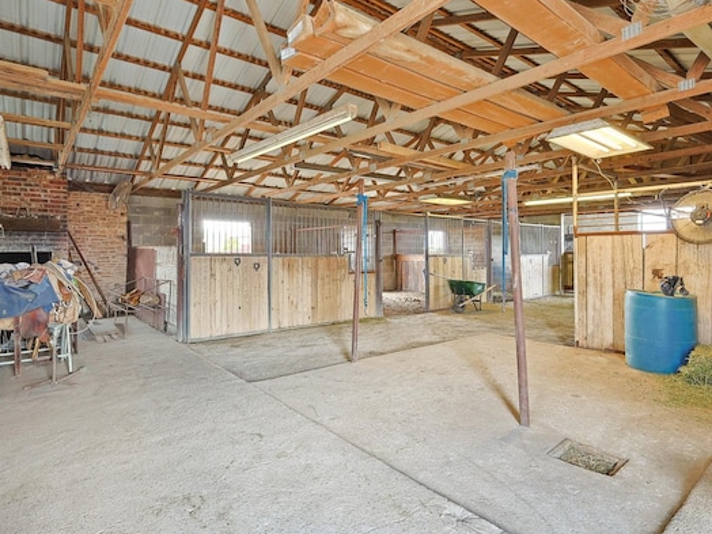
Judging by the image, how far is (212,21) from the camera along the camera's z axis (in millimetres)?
4160

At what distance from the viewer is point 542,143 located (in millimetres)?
6194

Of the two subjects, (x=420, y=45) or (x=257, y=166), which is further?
(x=257, y=166)

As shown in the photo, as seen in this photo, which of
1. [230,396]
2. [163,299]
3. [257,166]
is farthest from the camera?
[257,166]

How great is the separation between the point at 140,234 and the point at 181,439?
24.8ft

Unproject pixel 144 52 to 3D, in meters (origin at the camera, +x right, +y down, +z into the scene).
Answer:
(-2.49, -2.54, 4.56)

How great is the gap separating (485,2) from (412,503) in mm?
2570

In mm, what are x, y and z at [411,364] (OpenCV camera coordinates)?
(654, 1152, 4635)

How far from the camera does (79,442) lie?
9.01 feet

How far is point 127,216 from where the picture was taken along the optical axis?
28.8 ft

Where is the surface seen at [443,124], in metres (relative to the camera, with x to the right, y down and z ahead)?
(1.59, -2.59, 6.98)

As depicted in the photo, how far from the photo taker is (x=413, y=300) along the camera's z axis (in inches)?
441

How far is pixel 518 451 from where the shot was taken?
2.61 meters

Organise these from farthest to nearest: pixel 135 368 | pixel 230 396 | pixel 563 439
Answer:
pixel 135 368, pixel 230 396, pixel 563 439

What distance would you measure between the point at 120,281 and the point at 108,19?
675cm

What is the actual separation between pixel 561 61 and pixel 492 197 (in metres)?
7.58

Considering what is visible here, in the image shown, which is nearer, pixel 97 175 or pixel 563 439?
pixel 563 439

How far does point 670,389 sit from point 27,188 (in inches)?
378

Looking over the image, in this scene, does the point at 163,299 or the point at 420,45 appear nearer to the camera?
the point at 420,45

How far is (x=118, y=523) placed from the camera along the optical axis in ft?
6.27

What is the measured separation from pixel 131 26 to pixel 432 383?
4905mm

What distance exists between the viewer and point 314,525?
6.20 ft

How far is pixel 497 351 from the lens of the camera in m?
5.28
